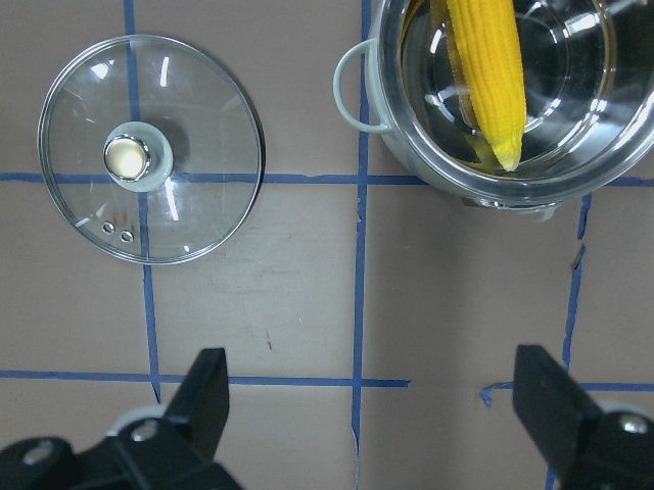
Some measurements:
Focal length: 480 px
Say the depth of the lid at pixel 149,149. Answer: I'd say 18.2 inches.
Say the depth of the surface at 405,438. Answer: I'd say 22.7 inches.
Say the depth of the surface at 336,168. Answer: I'd say 20.1 inches.
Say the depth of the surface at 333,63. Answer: I'd say 19.3 inches.
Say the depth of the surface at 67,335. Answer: I'd say 22.0 inches.
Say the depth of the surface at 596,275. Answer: I'd say 20.8 inches.
